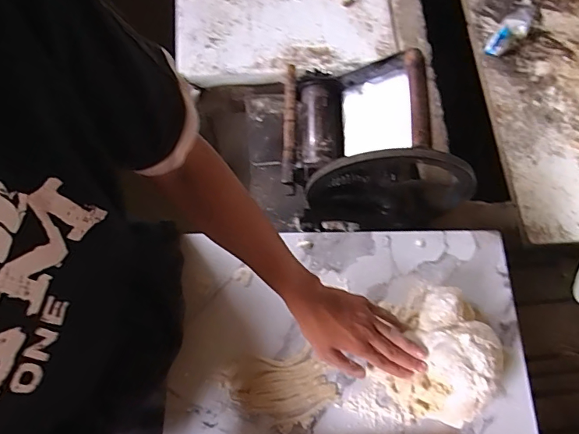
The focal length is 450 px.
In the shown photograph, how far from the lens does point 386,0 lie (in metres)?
1.133

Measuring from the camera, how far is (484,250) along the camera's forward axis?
2.181 ft

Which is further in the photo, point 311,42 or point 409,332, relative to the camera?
point 311,42

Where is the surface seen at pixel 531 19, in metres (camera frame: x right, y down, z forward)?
(0.577, -0.472, 1.056)

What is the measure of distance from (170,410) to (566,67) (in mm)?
1112

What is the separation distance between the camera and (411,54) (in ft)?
2.198

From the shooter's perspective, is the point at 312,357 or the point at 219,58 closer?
the point at 312,357

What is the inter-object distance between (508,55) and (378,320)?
804 millimetres

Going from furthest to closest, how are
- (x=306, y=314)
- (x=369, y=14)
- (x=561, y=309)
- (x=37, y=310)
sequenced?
(x=369, y=14) > (x=561, y=309) > (x=306, y=314) > (x=37, y=310)

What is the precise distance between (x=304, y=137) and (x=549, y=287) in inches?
28.35

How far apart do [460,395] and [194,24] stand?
991 mm

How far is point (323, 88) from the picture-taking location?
74.8 cm

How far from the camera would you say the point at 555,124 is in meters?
0.992

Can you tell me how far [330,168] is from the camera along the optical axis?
628 mm

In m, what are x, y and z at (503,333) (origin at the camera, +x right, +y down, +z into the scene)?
(0.306, 0.166, 0.619)

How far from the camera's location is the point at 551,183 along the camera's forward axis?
36.85 inches

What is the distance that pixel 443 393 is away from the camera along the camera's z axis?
0.549 m

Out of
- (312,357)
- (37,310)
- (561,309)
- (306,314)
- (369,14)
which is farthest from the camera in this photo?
(369,14)

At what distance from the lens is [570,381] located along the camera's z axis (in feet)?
3.102

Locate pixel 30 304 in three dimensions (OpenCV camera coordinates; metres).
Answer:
(-0.180, 0.061, 0.318)

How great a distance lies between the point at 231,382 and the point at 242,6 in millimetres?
910

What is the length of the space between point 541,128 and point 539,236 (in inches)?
10.34

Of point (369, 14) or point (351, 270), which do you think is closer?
point (351, 270)
